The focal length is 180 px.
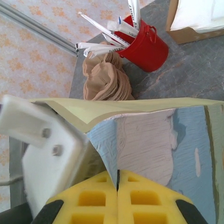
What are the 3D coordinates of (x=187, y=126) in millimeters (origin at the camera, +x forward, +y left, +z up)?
(134, -56, -11)

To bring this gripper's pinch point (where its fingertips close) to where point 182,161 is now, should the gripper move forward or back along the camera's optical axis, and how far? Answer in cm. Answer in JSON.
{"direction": "forward", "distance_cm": 3.9}

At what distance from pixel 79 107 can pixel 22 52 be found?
0.781 m

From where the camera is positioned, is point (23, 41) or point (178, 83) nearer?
point (178, 83)

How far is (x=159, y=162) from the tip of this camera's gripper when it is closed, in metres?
0.034

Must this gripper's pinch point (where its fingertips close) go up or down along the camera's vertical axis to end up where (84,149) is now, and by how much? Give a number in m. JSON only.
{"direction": "up", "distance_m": 0.017}

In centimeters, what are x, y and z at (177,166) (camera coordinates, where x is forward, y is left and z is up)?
(12.8, -4.6, -3.9)

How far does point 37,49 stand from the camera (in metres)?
0.801

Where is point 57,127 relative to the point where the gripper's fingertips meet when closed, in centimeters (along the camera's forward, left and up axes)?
(0.4, 3.2, 2.6)

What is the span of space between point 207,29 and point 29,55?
0.688 metres

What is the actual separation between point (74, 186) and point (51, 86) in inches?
31.95

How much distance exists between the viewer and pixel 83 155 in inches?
3.30

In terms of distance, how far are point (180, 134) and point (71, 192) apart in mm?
88

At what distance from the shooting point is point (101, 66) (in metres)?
0.479

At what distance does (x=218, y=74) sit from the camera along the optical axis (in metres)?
0.351

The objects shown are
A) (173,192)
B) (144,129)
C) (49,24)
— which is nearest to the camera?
(173,192)

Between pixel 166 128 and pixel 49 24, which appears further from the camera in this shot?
pixel 49 24

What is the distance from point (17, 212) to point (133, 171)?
8.2 centimetres

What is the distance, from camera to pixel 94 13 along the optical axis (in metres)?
0.684

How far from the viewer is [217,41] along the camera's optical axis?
370mm

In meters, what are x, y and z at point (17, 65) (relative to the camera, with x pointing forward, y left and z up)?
(0.739, 0.380, 0.184)

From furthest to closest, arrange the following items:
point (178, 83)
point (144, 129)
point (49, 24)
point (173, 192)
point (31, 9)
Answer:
point (49, 24)
point (31, 9)
point (178, 83)
point (144, 129)
point (173, 192)

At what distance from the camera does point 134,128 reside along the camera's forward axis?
95 millimetres

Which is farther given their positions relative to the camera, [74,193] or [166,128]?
[166,128]

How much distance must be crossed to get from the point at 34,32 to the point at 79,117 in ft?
2.795

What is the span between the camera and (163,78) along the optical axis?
0.447 m

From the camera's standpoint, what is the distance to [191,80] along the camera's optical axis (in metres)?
0.392
